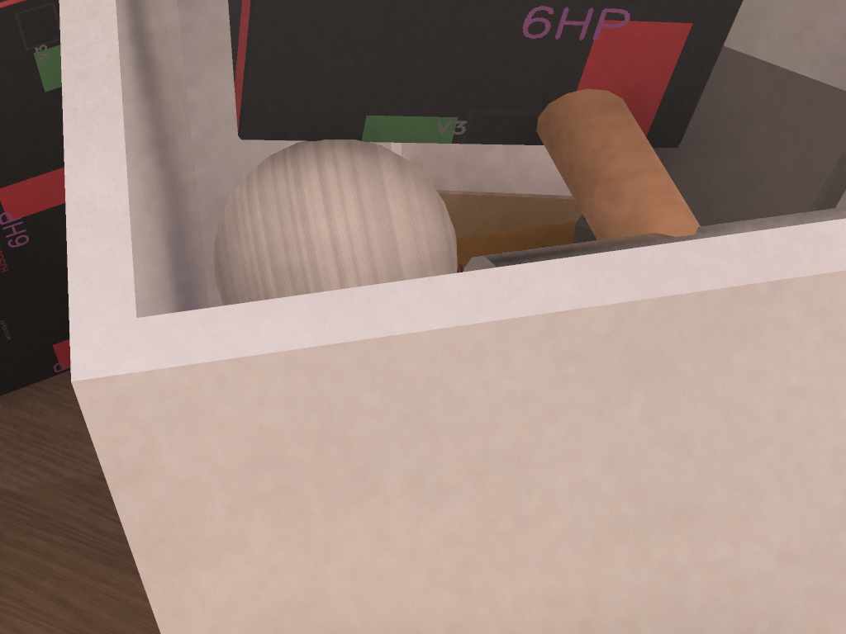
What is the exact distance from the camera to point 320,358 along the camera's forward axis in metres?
0.290

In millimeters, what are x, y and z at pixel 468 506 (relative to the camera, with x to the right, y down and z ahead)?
(11, 44, 345)

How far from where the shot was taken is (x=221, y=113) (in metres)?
0.629

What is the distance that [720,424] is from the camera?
1.099 ft

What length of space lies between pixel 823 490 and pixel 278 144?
31.7 cm

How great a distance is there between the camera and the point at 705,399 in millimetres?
326

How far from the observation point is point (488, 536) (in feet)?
1.175

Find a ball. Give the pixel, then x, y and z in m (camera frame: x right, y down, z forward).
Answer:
(330, 224), at (-0.023, -0.024, 0.379)

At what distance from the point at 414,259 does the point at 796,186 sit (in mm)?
118

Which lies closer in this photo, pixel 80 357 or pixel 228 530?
pixel 80 357

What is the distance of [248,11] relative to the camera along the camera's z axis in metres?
0.366

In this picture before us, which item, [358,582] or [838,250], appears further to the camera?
[358,582]

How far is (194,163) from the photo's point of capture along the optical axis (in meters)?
0.612

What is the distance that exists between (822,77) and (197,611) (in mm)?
315

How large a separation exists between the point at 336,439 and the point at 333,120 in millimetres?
113

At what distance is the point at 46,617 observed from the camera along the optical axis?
0.492m

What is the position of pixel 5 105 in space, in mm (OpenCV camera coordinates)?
(-125, -63, 446)
